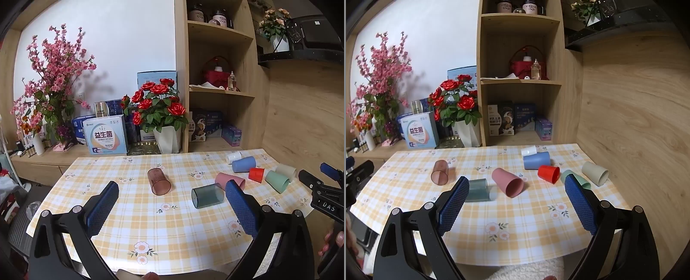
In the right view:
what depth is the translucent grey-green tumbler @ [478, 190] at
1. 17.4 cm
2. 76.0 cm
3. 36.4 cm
3.
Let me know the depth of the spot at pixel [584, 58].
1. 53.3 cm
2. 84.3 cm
1.
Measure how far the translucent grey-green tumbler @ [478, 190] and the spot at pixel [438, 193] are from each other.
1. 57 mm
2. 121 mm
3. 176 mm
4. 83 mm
3.
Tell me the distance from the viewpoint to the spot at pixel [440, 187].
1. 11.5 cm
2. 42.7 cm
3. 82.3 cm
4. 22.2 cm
2.
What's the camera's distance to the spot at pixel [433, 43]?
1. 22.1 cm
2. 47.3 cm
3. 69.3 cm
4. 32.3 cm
3.
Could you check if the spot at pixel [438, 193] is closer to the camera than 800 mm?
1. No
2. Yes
2.
